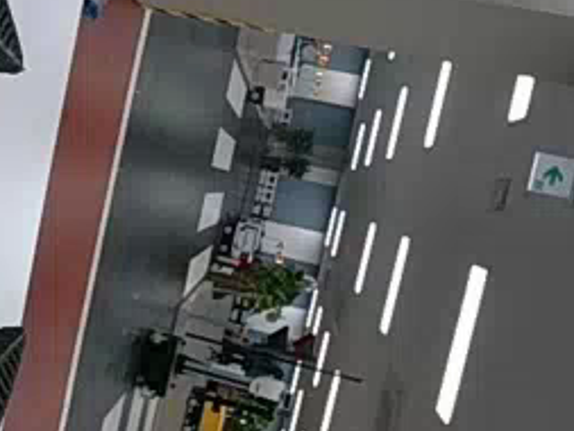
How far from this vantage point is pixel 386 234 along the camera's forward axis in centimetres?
778.9

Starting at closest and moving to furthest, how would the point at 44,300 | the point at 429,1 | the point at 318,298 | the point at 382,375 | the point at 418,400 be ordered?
1. the point at 429,1
2. the point at 44,300
3. the point at 418,400
4. the point at 382,375
5. the point at 318,298

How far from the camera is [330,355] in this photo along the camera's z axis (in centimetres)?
1006.6

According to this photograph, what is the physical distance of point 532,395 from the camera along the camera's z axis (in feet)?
10.080

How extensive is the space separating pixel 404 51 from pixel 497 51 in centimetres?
46.3

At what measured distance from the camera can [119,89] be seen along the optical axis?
2889 millimetres

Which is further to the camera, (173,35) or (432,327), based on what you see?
(432,327)

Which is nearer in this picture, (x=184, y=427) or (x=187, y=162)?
(x=187, y=162)

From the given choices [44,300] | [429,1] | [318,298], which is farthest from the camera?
[318,298]

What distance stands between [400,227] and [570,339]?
431.5cm

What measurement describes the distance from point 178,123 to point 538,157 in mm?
2840

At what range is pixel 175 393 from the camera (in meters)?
7.521

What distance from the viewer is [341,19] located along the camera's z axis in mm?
2450

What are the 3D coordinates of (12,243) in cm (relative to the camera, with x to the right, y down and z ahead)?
(-29.8, 3.1, 50.0)

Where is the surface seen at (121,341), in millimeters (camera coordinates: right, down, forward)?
(-1450, 1101, 4180)

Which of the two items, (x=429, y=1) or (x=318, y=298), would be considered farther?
(x=318, y=298)

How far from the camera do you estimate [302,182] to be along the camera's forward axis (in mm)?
14204

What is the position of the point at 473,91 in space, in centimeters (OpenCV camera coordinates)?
(190.7, -129.4, 536.8)

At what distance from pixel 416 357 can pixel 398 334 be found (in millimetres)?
842

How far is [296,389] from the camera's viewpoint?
1201.7 cm

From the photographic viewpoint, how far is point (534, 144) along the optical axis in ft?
12.250

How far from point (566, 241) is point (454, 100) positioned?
10.503 ft

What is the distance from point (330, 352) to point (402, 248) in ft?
14.199
